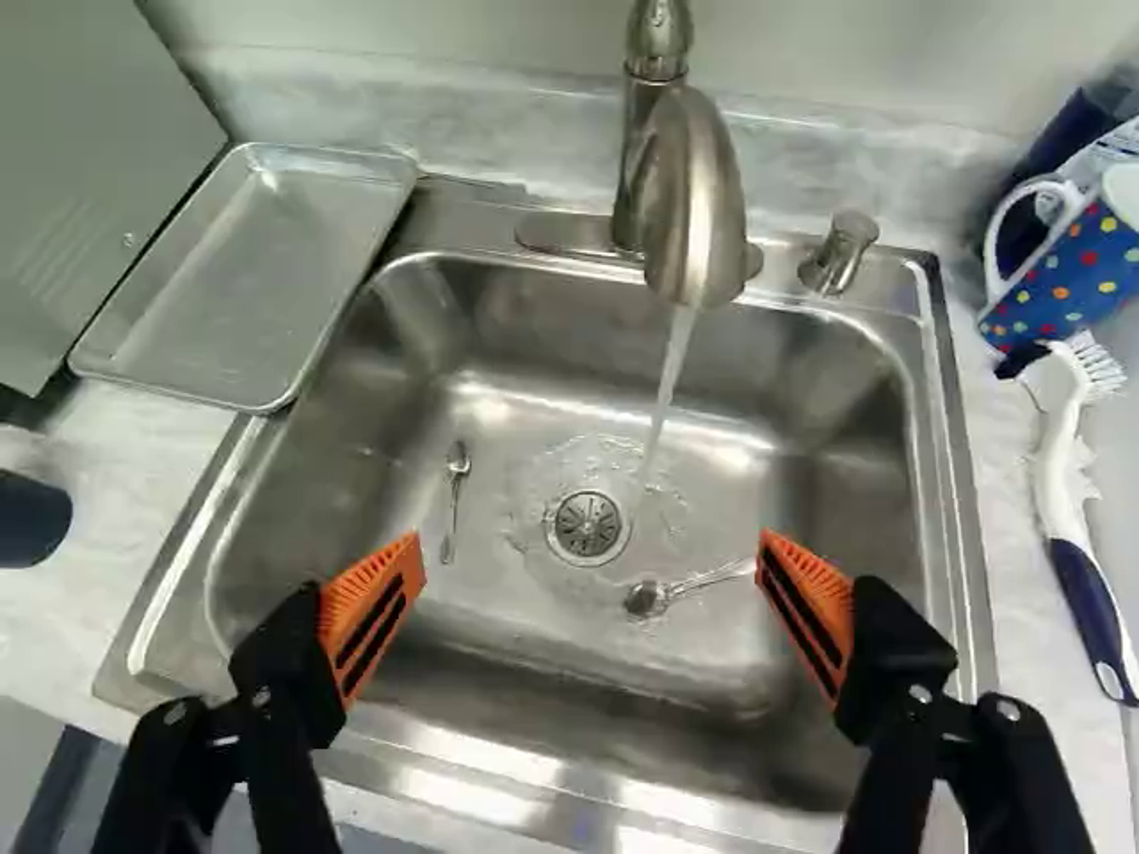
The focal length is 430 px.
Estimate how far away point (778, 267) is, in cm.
43.4
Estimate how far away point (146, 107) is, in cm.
38.6
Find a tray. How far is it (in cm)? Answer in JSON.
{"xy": [226, 310], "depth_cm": 41.9}
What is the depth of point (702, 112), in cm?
20.7
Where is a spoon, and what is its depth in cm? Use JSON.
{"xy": [456, 458], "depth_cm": 57.3}
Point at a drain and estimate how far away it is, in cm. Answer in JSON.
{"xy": [588, 534], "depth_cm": 55.3}
